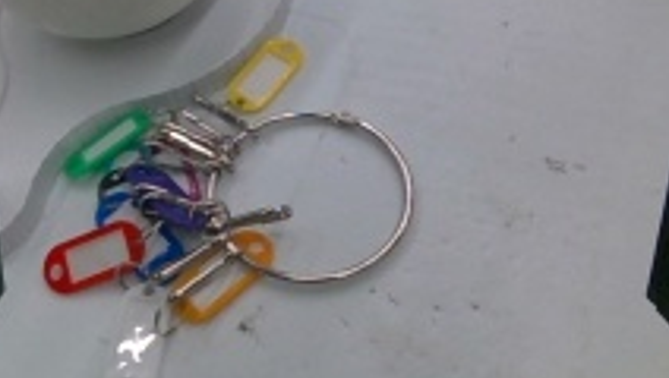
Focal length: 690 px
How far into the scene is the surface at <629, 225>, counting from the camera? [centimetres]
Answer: 28.5 centimetres
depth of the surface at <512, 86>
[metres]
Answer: 0.324 metres
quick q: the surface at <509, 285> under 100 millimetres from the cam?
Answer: no
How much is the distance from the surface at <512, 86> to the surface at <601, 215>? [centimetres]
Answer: 7.2 centimetres
